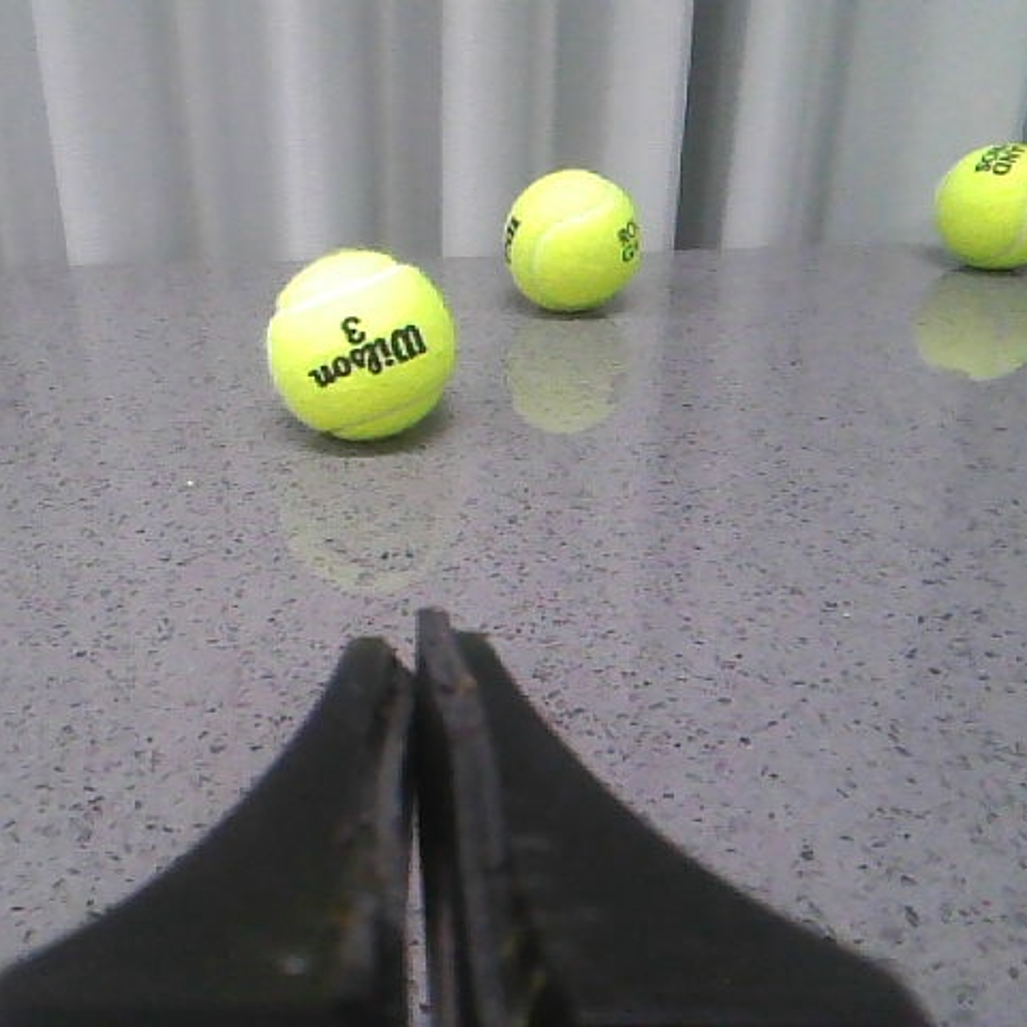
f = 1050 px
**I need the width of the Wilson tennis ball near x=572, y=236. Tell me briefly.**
Probably around 66 mm.

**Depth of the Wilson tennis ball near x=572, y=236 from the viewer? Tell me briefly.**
500 mm from the camera.

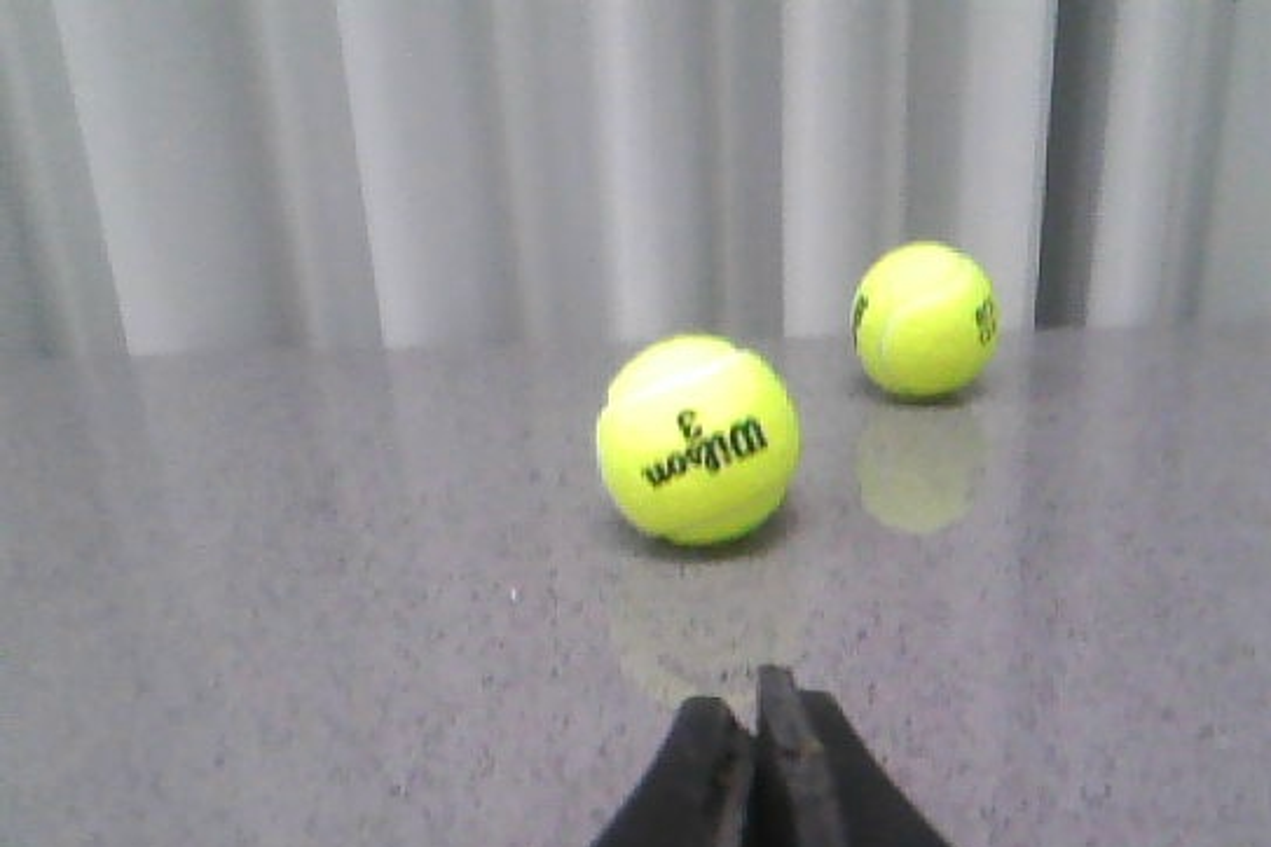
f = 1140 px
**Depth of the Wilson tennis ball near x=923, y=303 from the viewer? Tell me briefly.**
510 mm from the camera.

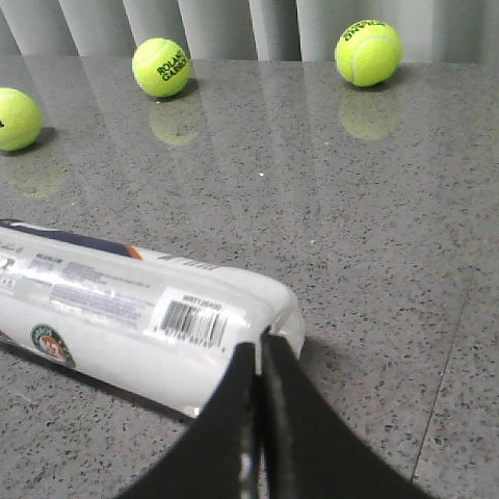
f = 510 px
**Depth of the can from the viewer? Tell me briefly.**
242 mm from the camera.

